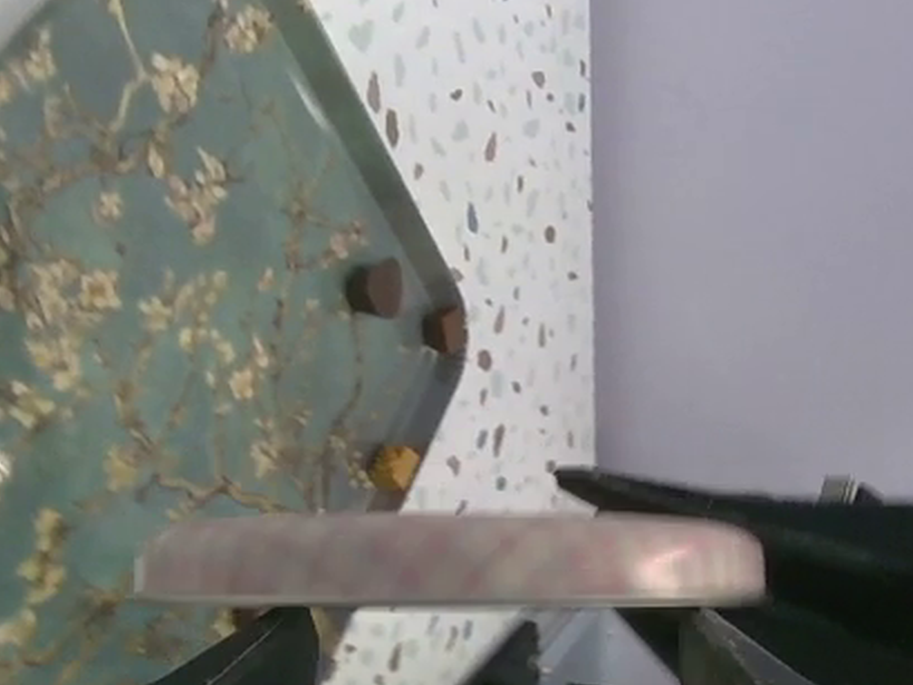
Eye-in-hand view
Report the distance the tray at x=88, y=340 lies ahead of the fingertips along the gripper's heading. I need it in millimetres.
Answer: about 177 millimetres
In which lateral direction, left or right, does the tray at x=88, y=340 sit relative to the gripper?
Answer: left
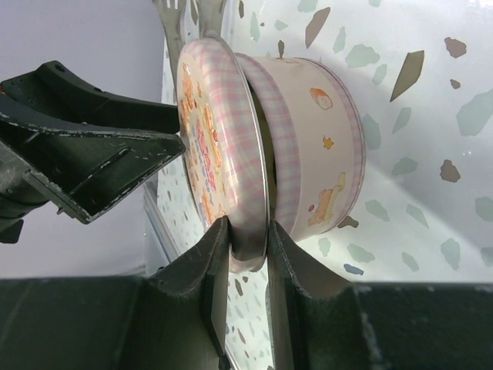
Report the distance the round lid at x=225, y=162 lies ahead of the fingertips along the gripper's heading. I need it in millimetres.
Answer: about 7 millimetres
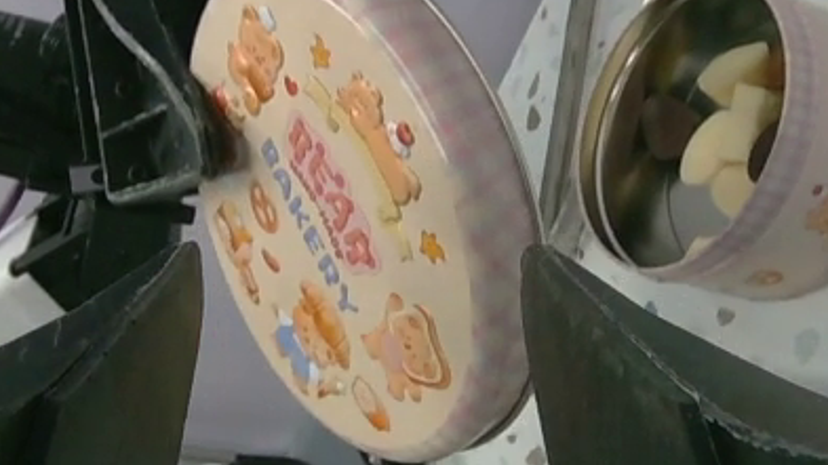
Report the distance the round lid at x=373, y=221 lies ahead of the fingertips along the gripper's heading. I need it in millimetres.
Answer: about 21 millimetres
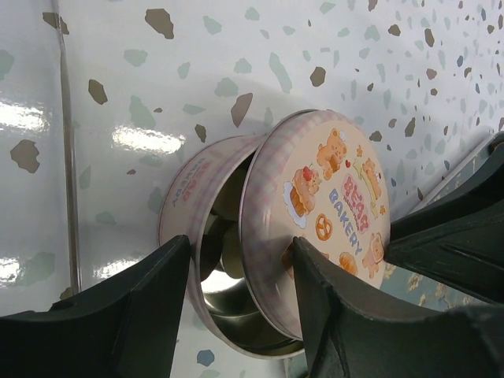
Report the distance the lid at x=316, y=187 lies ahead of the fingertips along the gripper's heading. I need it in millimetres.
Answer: about 27 millimetres
